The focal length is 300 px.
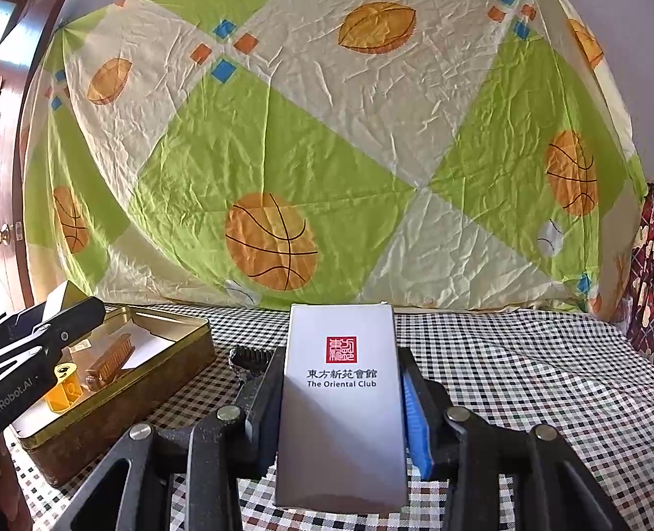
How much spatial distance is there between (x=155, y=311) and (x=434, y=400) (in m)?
0.438

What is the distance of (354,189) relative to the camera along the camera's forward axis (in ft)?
1.477

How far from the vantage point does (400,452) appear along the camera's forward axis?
75 millimetres

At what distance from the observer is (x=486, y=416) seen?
23.0 centimetres

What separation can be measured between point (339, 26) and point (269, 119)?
0.210 m

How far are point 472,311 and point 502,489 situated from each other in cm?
36.2

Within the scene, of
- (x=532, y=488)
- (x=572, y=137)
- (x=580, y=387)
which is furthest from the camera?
(x=572, y=137)

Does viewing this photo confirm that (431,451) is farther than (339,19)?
No

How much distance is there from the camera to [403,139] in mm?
428

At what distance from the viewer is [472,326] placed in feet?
1.381

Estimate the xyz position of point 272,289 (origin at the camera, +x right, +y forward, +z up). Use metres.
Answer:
(-0.091, 0.498, -0.040)

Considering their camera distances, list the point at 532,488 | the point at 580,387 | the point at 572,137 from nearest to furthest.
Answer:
the point at 532,488 < the point at 580,387 < the point at 572,137

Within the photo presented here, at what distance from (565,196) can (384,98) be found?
35.8 cm

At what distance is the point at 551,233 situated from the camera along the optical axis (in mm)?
421

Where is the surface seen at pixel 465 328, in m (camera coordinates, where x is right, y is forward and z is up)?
(0.209, 0.415, -0.094)

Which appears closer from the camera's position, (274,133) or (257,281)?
(274,133)

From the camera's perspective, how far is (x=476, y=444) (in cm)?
5.8

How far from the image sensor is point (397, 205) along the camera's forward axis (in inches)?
17.66

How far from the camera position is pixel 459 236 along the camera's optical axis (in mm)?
446

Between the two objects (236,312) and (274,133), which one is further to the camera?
(236,312)

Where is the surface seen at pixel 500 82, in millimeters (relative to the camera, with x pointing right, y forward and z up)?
(292, 386, 319)

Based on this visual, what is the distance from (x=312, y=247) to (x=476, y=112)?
351 millimetres

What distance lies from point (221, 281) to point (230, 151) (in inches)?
8.91
